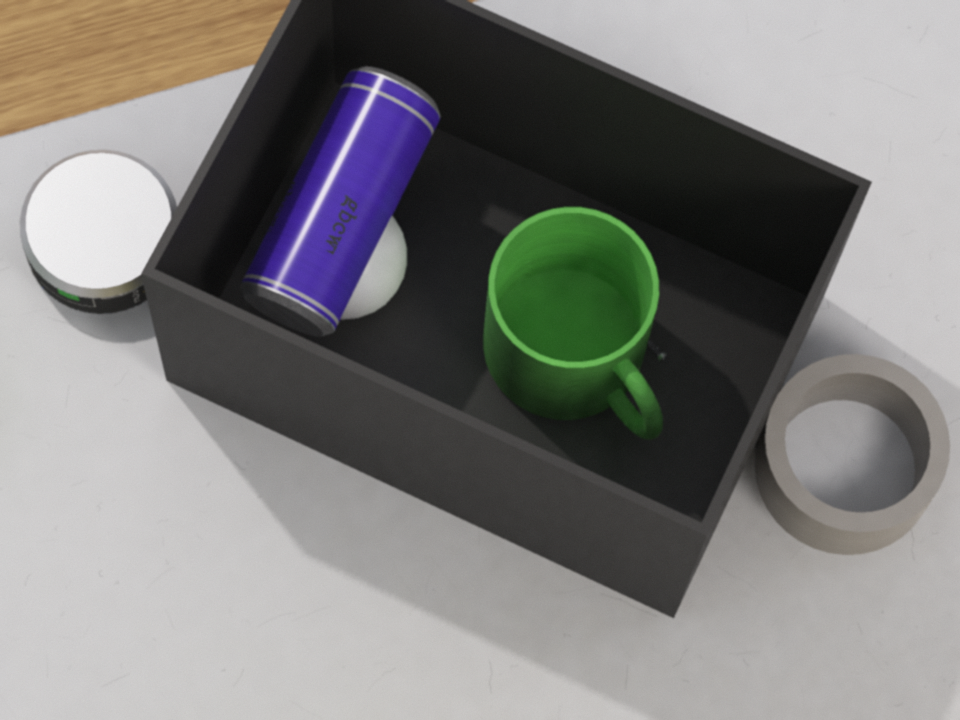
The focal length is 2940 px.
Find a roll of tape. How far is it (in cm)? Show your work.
Position in the image: (875, 392)
Edge pixels: (807, 544), (896, 365)
Apparent span = √((896 − 807)² + (544 − 365)²) = 200 px
Physical span ≈ 10.5 cm
Depth = focal length × physical span / apparent span = 2940 × 10.5 / 200 = 154.3 cm
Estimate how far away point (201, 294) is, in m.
1.419
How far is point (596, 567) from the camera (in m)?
1.528
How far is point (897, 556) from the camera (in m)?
1.564
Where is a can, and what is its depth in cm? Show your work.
Position in the image: (340, 201)
Edge pixels: (295, 177), (387, 223)
Apparent span = √((387 − 295)² + (223 − 177)²) = 103 px
Physical span ≈ 5.2 cm
Depth = focal length × physical span / apparent span = 2940 × 5.2 / 103 = 148.4 cm
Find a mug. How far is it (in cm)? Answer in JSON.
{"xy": [573, 314], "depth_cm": 158.9}
